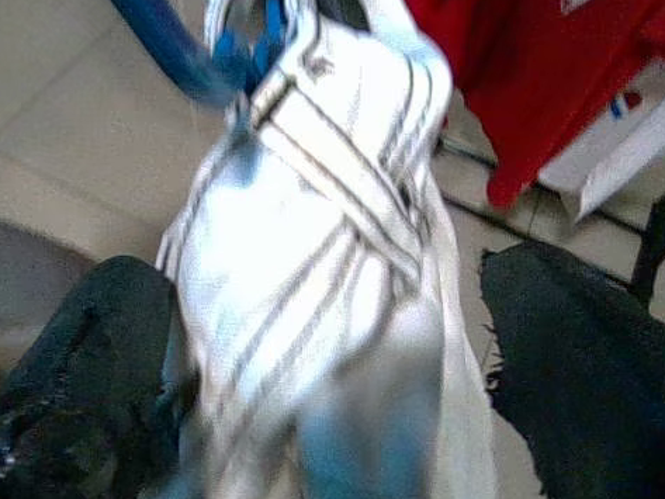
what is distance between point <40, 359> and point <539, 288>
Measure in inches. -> 2.8 inches
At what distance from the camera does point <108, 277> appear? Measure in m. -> 0.088 meters
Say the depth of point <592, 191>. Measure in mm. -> 945 millimeters
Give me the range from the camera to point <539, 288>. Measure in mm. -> 90 millimeters
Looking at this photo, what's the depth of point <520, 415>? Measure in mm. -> 90 millimeters
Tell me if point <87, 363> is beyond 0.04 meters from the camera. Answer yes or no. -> Yes
